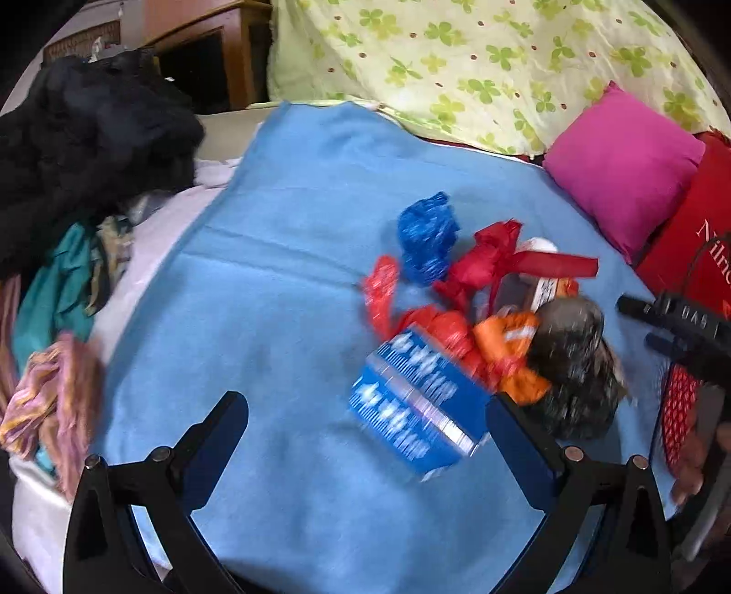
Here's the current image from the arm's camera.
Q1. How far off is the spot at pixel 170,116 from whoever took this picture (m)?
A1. About 0.328 m.

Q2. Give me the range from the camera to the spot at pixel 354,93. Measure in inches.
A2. About 24.9 in.

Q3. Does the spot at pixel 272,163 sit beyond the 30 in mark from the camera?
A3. No.

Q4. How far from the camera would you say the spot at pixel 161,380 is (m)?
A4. About 0.203 m.

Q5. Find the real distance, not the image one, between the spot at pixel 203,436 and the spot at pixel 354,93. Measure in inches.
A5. About 34.7 in.

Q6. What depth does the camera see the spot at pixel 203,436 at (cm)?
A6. About 7.1 cm.

